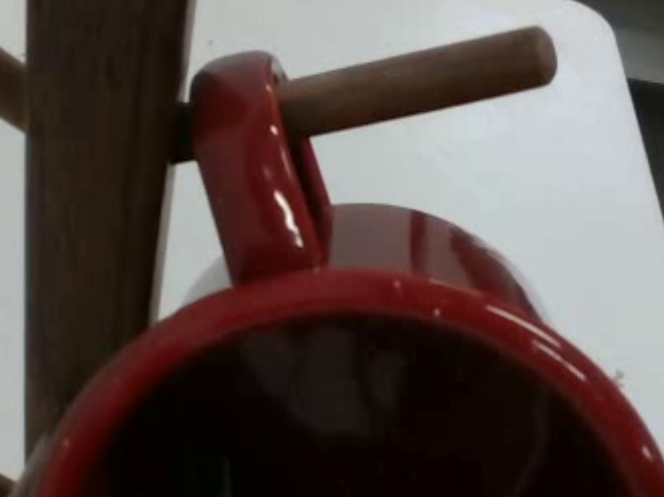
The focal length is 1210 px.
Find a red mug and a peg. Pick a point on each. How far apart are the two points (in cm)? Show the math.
Red mug: pixel (455, 455), depth ≈ 24.7 cm
Peg: pixel (425, 75), depth ≈ 18.0 cm
Difference in the image plane ≈ 6.5 cm
Depth difference = 24.7 - 18.0 = 6.7 cm
Straight-line distance = √(difference in the image plane² + depth difference²) = √(6.5² + 6.7²) = 9.3 cm
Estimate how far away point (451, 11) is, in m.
0.681
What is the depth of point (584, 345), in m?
0.546
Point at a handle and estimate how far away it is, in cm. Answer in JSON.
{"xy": [250, 159], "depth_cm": 18.0}
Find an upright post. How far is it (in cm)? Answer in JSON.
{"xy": [109, 113], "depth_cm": 17.8}
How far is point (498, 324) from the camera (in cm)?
16.4
